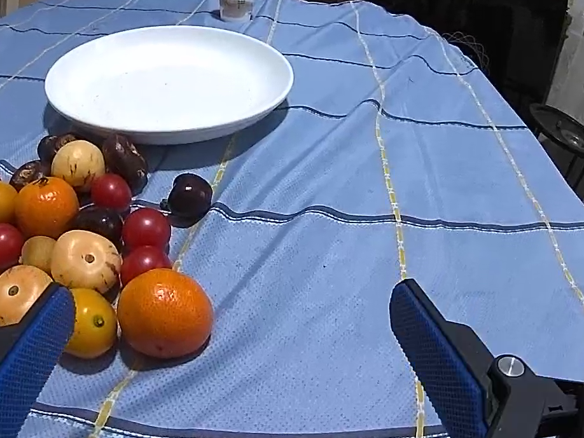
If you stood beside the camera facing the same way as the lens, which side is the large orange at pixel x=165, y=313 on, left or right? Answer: left
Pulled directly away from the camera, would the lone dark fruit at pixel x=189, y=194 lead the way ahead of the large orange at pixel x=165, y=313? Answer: yes
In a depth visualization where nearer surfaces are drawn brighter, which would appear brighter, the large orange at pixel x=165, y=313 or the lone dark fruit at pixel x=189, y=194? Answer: the large orange
